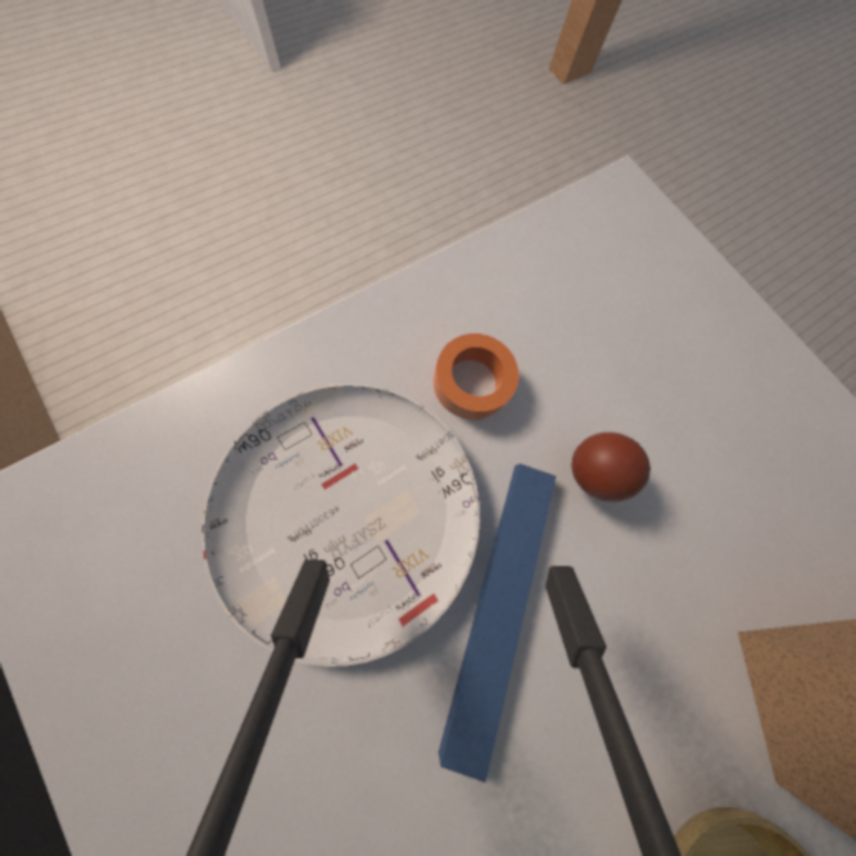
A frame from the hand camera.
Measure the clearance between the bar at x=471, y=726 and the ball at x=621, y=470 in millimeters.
9 millimeters
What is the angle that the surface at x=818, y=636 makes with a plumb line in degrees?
0 deg
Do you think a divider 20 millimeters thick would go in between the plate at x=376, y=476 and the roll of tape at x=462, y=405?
No
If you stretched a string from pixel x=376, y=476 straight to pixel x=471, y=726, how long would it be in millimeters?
133 millimeters
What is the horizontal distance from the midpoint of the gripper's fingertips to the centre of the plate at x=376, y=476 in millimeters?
51 millimeters
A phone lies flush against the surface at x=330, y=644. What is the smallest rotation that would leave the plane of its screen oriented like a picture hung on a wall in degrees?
59 deg
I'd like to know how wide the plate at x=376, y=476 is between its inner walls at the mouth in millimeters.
143 millimeters
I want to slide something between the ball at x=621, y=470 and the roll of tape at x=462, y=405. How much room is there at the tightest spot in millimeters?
48 millimeters
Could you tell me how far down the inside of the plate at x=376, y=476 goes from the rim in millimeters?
11 millimeters
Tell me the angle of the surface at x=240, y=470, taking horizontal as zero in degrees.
29 deg
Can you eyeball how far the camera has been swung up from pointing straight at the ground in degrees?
15 deg
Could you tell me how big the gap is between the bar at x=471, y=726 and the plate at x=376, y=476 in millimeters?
13 millimeters
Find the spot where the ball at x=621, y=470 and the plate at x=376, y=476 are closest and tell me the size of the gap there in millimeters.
57 millimeters
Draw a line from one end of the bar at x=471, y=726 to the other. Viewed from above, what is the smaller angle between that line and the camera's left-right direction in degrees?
71 deg
